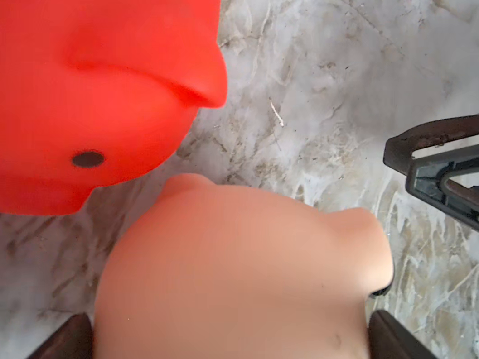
From the fingertips, how would one move along the gripper's axes to arrive at the red piggy bank at (x=13, y=2) in cm? A rough figure will do.
4 left, 9 up, 0 forward
